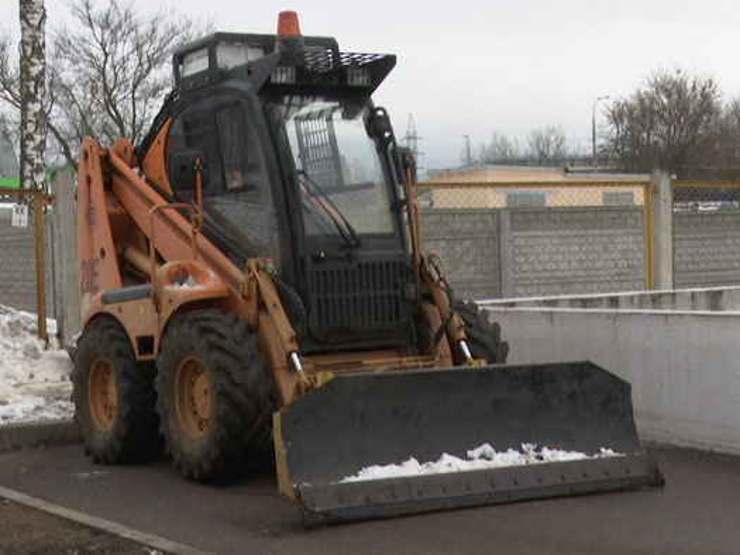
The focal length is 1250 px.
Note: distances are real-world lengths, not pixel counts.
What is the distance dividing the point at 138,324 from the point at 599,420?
3514mm

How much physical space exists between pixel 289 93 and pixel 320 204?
0.89 metres

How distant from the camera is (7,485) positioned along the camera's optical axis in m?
9.19

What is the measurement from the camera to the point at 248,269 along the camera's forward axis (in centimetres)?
861

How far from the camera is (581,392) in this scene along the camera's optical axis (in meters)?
8.47

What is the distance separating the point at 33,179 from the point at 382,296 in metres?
11.3

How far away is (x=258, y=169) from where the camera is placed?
29.5 feet

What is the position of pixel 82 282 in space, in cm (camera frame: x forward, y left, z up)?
(1101, 253, -4)

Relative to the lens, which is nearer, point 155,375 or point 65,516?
point 65,516

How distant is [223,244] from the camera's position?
30.4 feet

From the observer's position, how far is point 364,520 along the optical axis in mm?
7465

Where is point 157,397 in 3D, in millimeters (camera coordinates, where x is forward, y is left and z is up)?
(9501, 1614, -914)

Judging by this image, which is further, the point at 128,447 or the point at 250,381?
the point at 128,447

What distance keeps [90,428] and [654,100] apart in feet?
187

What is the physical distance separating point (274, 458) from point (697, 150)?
54.5 meters

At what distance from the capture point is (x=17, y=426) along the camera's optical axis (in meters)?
10.9

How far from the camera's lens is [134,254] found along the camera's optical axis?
10.4 metres

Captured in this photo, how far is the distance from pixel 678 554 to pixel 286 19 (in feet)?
16.9

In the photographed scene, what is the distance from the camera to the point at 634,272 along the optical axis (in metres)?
18.3

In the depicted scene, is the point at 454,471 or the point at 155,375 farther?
the point at 155,375

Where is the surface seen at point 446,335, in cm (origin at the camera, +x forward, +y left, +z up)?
(919, -56, -43)
